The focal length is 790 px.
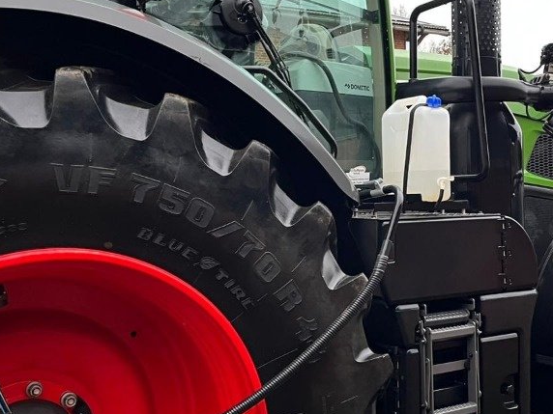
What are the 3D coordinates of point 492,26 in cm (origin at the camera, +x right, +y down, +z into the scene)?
(77, -65, 278)

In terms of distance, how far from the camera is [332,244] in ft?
7.06

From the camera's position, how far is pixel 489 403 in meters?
2.39

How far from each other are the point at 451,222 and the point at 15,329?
1236mm

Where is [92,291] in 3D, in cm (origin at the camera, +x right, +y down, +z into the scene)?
(-44, 20, 193)

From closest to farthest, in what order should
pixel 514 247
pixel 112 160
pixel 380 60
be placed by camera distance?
1. pixel 112 160
2. pixel 514 247
3. pixel 380 60

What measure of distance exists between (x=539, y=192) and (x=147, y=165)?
2.53 metres

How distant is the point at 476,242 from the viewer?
2394 mm

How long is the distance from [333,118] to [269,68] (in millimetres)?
358

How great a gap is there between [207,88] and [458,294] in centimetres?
97

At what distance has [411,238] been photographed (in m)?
2.27

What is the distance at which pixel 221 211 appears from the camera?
187cm

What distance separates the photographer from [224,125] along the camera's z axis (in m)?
2.13

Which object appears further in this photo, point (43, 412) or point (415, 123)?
point (415, 123)

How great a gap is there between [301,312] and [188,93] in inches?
25.4

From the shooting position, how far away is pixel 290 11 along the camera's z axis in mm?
2712

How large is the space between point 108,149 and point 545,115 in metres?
2.76

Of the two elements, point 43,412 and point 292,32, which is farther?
point 292,32

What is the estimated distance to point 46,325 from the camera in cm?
192

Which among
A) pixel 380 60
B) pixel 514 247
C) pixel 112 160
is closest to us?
pixel 112 160

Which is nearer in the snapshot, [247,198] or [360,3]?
[247,198]

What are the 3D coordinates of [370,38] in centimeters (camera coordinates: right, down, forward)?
(35, -62, 290)

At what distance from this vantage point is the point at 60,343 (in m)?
1.94
